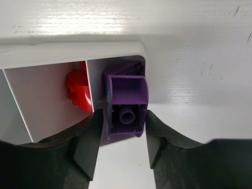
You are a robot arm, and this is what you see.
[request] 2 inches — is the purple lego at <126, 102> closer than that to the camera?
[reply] Nope
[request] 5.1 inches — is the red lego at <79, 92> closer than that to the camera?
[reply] Nope
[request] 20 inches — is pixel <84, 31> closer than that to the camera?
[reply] Yep
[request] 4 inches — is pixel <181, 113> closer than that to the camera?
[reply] Nope
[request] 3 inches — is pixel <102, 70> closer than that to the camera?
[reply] Nope
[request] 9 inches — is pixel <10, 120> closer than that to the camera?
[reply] Yep
